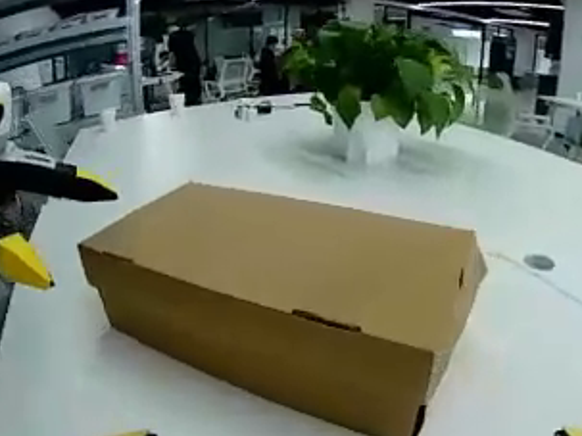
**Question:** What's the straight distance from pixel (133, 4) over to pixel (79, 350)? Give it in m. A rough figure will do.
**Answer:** 2.25 metres

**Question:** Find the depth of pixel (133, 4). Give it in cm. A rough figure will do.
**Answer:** 197 centimetres

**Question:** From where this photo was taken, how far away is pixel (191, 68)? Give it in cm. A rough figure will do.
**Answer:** 523 centimetres

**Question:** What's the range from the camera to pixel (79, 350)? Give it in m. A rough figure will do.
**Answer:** 0.33 metres

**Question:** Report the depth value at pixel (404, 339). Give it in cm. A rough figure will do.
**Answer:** 19 centimetres

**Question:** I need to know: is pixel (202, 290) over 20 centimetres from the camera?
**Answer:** yep

